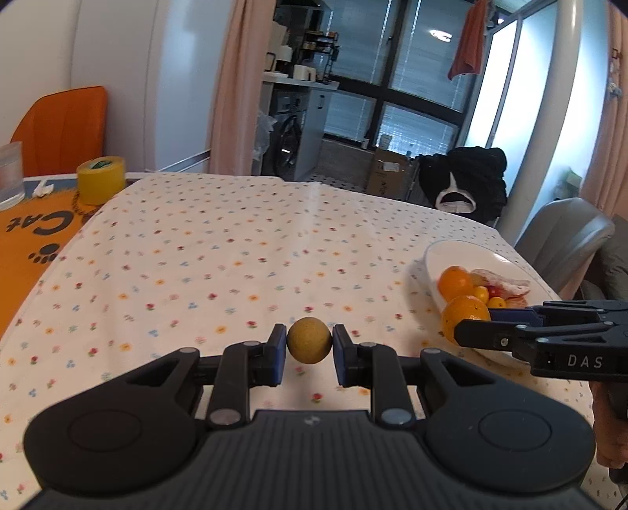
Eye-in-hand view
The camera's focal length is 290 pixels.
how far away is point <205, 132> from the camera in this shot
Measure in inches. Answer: 39.4 inches.
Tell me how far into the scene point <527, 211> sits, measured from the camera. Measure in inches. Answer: 41.3 inches.
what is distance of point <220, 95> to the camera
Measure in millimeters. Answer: 956 millimeters.
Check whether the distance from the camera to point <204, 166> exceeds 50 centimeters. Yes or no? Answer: Yes.
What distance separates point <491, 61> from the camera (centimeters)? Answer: 158.7 centimeters.
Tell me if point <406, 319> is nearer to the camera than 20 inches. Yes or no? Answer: Yes.
